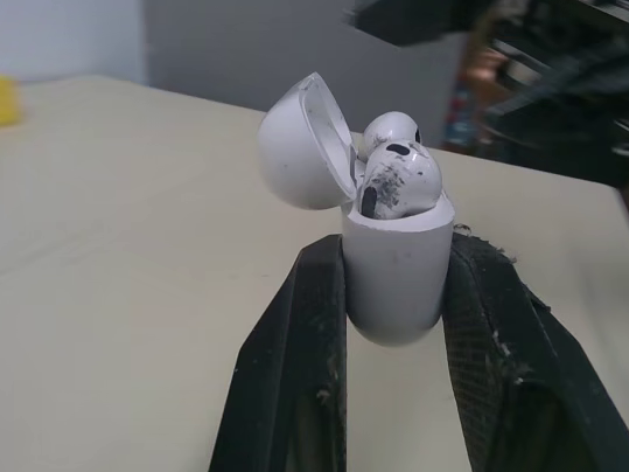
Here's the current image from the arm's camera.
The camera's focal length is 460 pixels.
**Question:** A tool is carried from the small white plastic earbud at [403, 182] straight over to the lid. Does it head right or left in the picture?
A. right B. left
**Answer:** B

**Question:** If this photo were flipped top-to-bottom, would the small white plastic earbud at [403, 182] appear to the left or right of the lid?
A. right B. left
**Answer:** A

